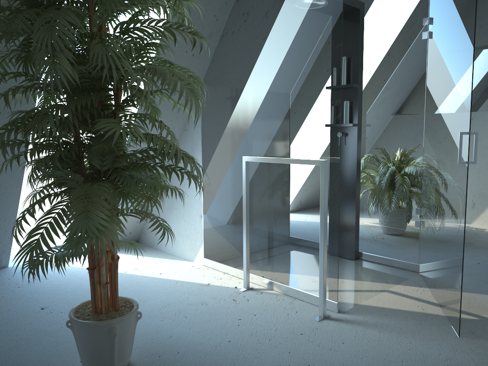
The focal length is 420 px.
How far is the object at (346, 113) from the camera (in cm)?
326.4
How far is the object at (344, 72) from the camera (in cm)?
324.5
